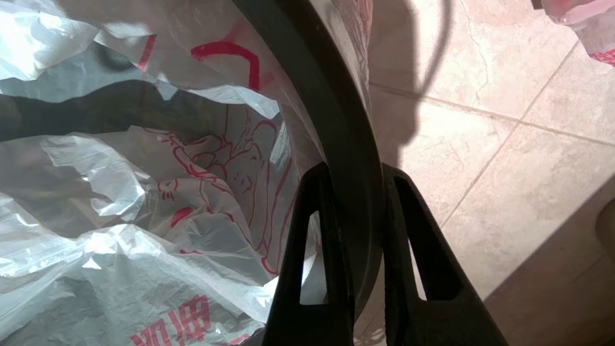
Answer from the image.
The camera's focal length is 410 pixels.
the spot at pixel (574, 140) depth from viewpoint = 461 mm
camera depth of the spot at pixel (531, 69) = 398 mm
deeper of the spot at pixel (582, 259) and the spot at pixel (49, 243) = the spot at pixel (582, 259)
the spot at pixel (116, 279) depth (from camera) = 205 mm
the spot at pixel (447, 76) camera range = 400 mm
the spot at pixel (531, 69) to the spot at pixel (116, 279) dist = 402 mm
